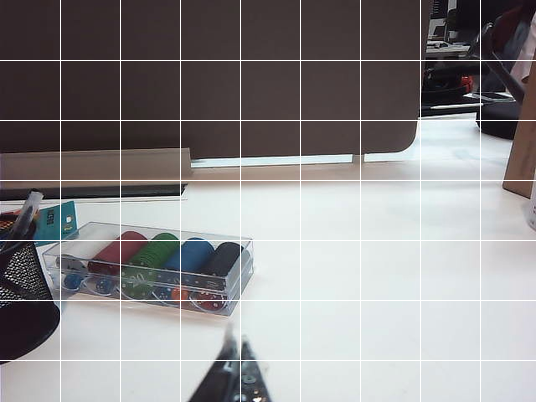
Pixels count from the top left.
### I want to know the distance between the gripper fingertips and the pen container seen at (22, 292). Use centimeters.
29.9 centimeters

